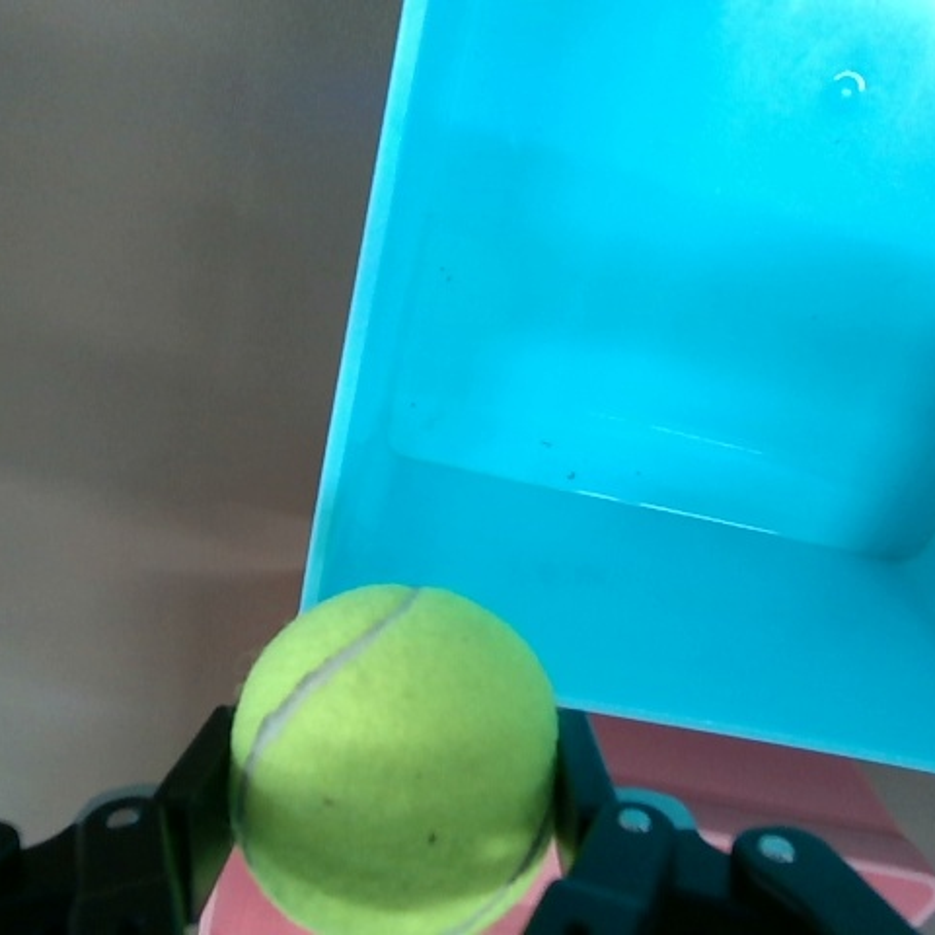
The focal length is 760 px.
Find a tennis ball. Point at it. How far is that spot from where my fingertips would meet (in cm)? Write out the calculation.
Where the fingertips would meet: at (405, 745), depth: about 16.4 cm
Tennis ball: at (396, 719), depth: about 12.5 cm
Forward = object depth - fingertip depth = 12.5 - 16.4 = -3.9 cm
Right of the fingertips: about 0.1 cm
Down from the fingertips: about -1.8 cm
Straight-line distance = sqrt(forward^2 + right^2 + down^2) = sqrt((-3.9)^2 + 0.1^2 + (-1.8)^2) = 4.3 cm
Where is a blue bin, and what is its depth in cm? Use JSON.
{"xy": [708, 388], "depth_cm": 27.2}
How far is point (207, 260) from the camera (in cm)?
24.7
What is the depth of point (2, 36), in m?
0.214
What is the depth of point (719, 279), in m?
0.252
